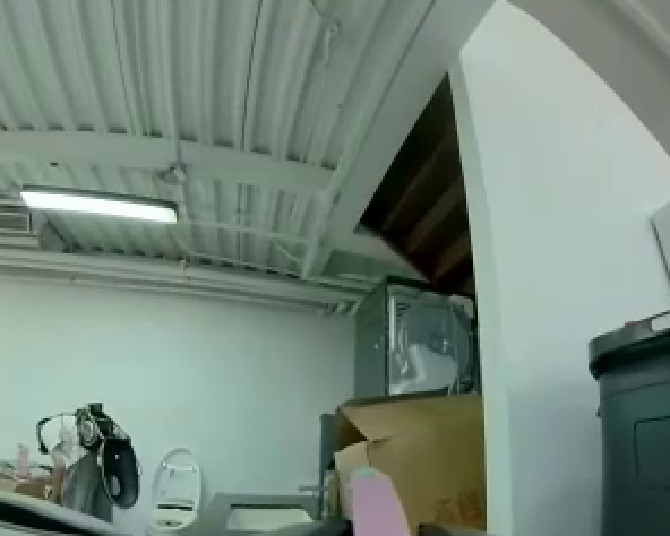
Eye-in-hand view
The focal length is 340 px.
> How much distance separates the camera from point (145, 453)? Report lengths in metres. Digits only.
2.609
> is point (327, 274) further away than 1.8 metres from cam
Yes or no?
yes
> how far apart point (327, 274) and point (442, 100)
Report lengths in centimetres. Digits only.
181.9
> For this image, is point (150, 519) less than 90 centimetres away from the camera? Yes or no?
no
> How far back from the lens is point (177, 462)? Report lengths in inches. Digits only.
103.6
